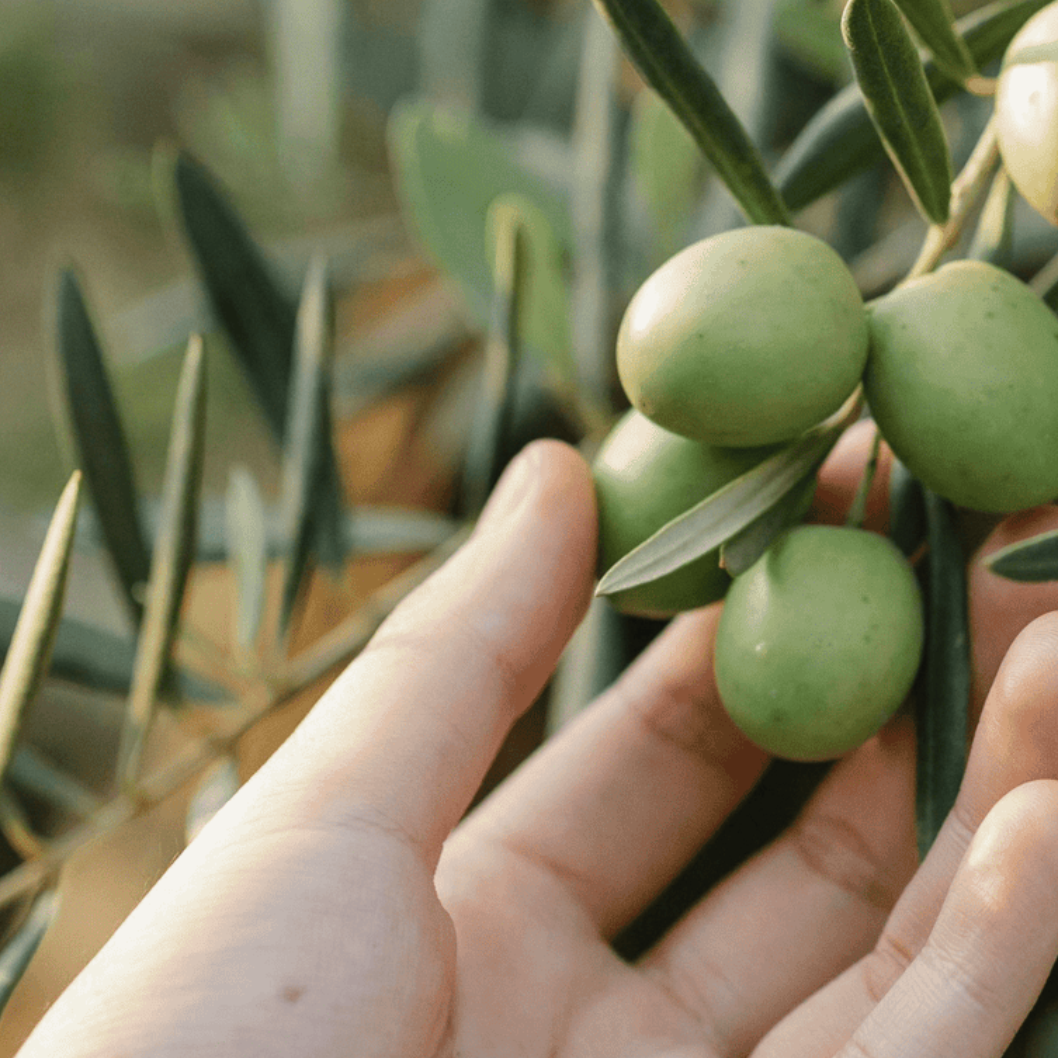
Q1. Figure out the length of the narrow green leaf seen at <169, 555>.
A1. 5.5 centimeters

Q2. Between the narrow green leaf seen at <169, 555> and the olive fruit seen at <978, 389>, which is further from where the shot was taken?
A2. the narrow green leaf

